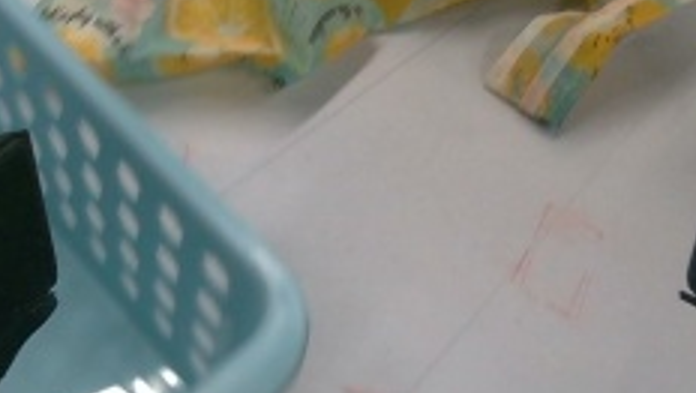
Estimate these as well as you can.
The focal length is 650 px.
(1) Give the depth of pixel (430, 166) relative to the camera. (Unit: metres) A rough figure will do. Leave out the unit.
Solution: 0.26
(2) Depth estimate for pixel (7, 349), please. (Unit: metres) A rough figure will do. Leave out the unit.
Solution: 0.07
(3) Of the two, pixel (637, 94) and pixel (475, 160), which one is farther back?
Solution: pixel (637, 94)
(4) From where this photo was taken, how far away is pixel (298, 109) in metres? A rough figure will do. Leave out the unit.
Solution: 0.26
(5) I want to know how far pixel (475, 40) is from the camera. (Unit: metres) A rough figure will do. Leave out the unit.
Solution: 0.30
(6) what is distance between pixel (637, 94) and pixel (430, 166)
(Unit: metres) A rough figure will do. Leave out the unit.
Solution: 0.12
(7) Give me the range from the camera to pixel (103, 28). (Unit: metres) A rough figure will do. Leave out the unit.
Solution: 0.23
